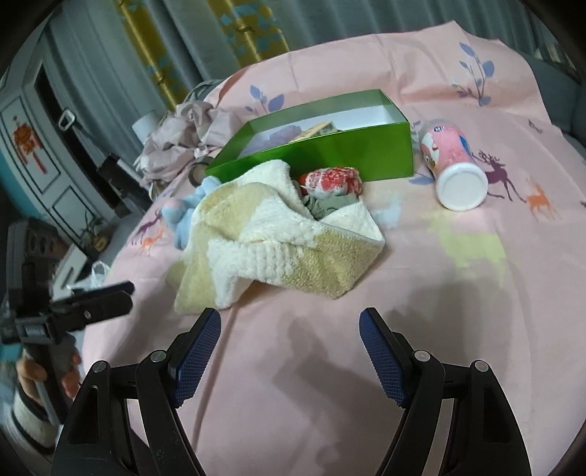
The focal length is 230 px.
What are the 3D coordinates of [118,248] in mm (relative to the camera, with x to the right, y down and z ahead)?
(-1447, -21, 1493)

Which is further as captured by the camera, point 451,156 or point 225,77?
point 225,77

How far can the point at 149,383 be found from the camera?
5.4cm

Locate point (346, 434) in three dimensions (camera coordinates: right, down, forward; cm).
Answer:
(3.4, 11.1, 10.1)

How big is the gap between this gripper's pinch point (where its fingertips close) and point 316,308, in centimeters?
4.6

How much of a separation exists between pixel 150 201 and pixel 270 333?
137.2cm

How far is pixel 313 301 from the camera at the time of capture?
175 millimetres

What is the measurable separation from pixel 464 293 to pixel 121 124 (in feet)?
5.665

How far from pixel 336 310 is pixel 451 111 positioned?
0.469 metres

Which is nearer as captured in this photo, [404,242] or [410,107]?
[404,242]

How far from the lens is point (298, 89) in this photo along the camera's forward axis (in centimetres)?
46.0

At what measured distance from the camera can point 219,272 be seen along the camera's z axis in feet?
0.553

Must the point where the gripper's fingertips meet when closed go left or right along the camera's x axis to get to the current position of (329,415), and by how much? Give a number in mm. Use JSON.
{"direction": "right", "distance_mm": 23}

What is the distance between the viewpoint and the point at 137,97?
85.7cm

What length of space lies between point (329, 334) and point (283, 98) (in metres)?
0.561

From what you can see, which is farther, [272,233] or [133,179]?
[133,179]

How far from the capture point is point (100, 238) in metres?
1.596

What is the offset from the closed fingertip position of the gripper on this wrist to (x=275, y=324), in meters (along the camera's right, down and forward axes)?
(-0.013, 0.022, 0.044)

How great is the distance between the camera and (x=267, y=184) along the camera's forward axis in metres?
0.214

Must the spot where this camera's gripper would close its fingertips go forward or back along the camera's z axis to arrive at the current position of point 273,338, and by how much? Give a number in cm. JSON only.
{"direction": "forward", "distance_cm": 3.6}

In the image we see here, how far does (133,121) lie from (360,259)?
1.538 m

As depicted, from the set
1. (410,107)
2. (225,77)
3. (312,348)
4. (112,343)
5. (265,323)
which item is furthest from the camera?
(225,77)

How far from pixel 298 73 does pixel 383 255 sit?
0.522m

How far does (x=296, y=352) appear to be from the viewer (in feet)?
0.497

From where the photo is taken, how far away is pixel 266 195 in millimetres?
184

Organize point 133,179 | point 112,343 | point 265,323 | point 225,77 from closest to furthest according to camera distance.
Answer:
point 265,323 < point 112,343 < point 225,77 < point 133,179

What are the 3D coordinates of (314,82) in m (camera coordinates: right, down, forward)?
(0.058, -0.414, 0.440)
